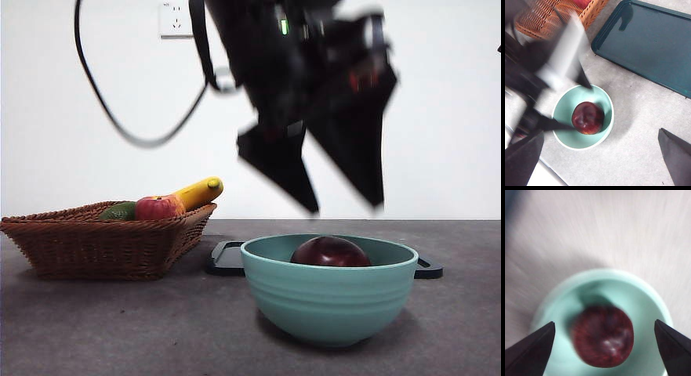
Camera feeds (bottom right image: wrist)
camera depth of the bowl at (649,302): 16.7 centimetres.
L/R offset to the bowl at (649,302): Right: 4.0 centimetres.
